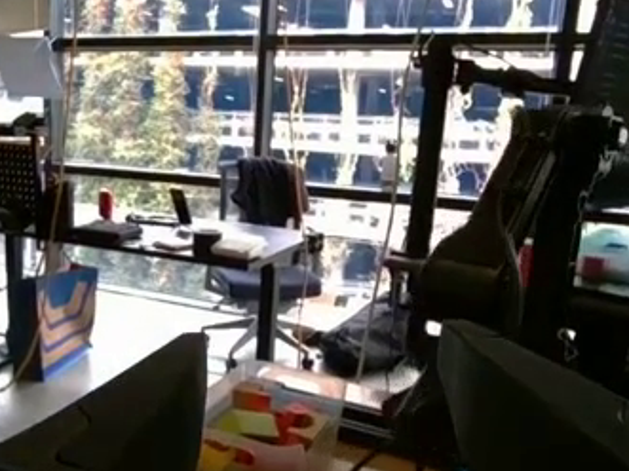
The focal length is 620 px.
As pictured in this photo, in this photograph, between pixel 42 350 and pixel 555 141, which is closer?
pixel 555 141

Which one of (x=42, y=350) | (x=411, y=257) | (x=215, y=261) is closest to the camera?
(x=411, y=257)

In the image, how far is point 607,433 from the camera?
0.222 feet

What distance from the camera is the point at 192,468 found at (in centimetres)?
8.8

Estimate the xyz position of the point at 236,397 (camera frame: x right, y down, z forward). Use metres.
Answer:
(-0.093, 0.192, 0.716)

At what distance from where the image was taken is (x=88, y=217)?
2.631 meters

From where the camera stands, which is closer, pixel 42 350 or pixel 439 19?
pixel 42 350

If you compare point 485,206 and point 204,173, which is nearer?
point 485,206

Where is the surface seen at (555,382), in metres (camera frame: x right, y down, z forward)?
(0.030, 0.019, 0.081)

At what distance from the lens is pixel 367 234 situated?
136.18 inches

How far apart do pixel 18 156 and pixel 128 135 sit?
1415mm

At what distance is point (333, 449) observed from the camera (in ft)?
2.404

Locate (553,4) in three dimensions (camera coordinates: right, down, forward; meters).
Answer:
(1.166, -1.135, 3.167)

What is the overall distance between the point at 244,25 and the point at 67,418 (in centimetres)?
363.7

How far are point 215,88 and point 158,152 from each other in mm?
533

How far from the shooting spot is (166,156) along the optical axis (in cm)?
368.9

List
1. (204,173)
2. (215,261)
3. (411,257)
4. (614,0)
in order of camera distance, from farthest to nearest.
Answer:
(204,173)
(215,261)
(411,257)
(614,0)

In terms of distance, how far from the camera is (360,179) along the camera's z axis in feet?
11.266

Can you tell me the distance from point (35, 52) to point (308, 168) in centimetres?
169.0

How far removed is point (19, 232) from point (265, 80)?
166.1 cm

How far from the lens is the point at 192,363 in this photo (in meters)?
0.085

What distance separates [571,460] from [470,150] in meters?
3.076

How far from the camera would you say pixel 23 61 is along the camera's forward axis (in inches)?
132.09
